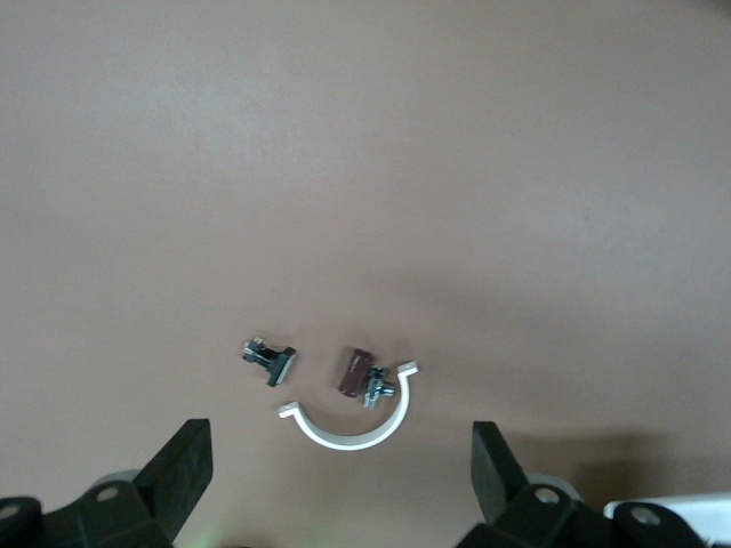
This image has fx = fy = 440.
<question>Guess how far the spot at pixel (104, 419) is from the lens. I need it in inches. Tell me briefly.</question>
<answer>Estimated at 24.3 inches.</answer>
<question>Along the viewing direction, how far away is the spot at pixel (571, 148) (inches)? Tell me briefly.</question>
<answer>The spot at pixel (571, 148) sits about 22.6 inches away.</answer>
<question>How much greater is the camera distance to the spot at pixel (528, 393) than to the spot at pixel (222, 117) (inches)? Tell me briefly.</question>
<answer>It's 3.4 inches deeper.</answer>
